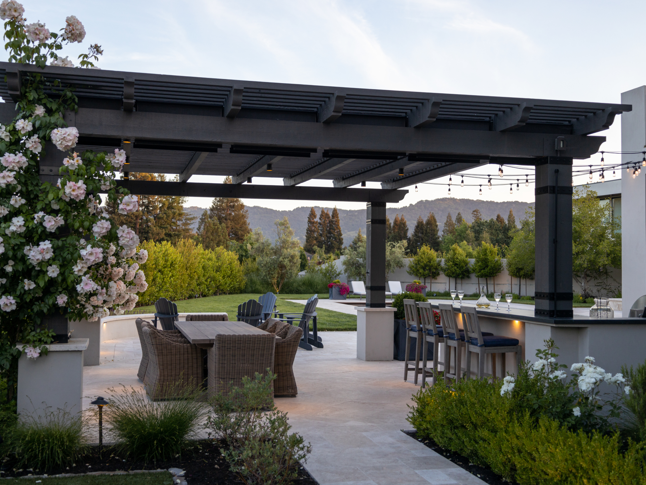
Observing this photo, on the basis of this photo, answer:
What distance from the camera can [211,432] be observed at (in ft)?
14.7

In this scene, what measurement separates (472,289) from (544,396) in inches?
1151

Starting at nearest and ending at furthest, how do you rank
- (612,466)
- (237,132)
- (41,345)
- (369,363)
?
(612,466) → (41,345) → (237,132) → (369,363)

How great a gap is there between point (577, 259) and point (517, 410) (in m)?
23.6

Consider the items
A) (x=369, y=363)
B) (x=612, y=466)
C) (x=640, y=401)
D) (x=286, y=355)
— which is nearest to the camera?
(x=612, y=466)

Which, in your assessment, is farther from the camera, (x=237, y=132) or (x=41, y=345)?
(x=237, y=132)

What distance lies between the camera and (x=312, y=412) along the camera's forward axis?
5605mm

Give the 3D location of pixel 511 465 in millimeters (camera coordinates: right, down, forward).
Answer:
(1190, 1406, 3625)

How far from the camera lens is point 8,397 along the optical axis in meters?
4.46

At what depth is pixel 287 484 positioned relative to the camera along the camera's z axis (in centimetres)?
342

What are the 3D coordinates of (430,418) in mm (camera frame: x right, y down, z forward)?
(854, 1395, 4532)

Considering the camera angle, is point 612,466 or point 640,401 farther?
point 640,401

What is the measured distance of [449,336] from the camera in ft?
21.4

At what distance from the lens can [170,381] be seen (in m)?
5.94

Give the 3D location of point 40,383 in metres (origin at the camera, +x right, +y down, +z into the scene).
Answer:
(-2.20, 1.09, 4.39)

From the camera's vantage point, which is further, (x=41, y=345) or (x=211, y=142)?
(x=211, y=142)

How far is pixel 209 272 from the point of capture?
24.6 m

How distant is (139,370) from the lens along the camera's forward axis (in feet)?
23.6

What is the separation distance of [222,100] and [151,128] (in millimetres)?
665

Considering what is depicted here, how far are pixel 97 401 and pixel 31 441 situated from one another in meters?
0.47

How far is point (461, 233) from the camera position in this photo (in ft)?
219

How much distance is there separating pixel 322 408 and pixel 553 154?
349cm

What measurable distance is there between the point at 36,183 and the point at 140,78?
3.88 feet
